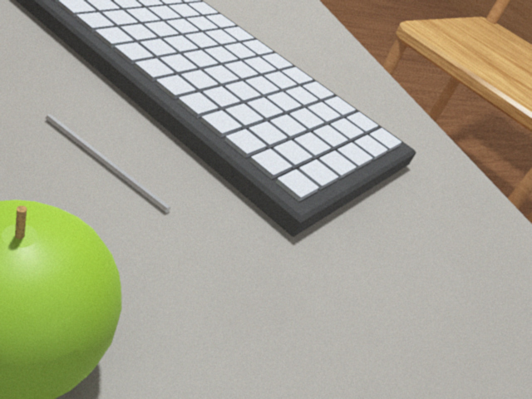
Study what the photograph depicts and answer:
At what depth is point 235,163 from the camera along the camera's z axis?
0.947 feet

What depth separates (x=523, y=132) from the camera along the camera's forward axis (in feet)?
7.12

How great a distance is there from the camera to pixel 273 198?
279 mm

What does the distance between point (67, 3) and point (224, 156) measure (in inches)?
6.15

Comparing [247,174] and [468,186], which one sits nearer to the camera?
[247,174]

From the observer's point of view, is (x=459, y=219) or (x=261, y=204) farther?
(x=459, y=219)

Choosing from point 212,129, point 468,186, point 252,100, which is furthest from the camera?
point 468,186

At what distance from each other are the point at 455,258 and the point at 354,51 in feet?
0.82

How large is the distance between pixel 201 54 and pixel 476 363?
24.0 centimetres

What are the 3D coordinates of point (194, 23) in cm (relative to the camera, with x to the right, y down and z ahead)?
(-4.9, -12.2, 39.1)

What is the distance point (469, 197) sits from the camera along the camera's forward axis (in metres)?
0.37

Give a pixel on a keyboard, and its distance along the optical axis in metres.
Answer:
[233, 103], 0.327 metres

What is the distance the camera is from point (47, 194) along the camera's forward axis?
0.25 meters

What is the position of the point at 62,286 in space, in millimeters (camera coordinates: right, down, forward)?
(-55, 23, 151)

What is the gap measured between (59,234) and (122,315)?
2.55 inches

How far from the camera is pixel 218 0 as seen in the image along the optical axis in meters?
0.48

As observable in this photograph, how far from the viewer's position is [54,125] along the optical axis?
28.3 centimetres

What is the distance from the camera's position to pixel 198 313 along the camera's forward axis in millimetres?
226
